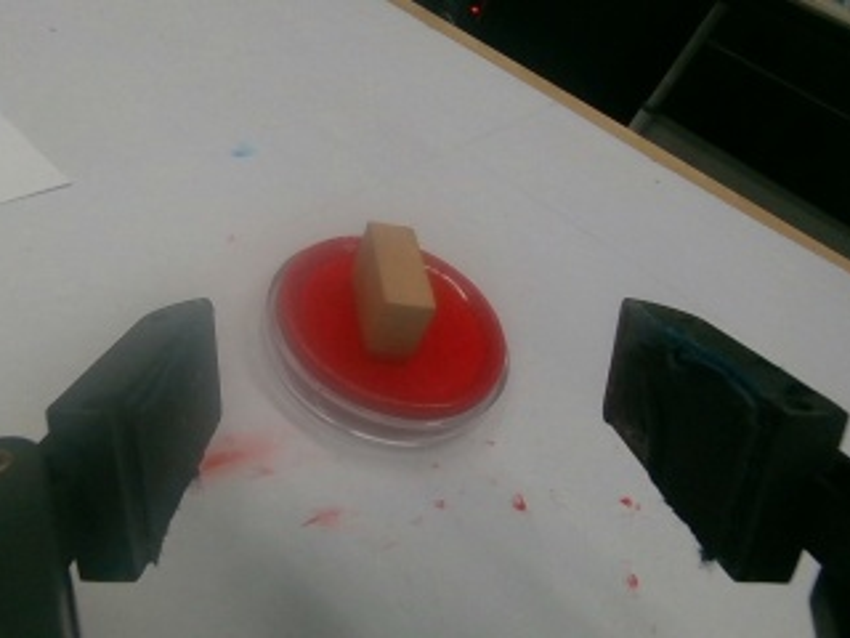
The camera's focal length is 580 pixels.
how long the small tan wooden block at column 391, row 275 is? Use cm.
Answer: 4.0 cm.
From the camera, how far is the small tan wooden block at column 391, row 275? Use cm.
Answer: 15.9 cm.
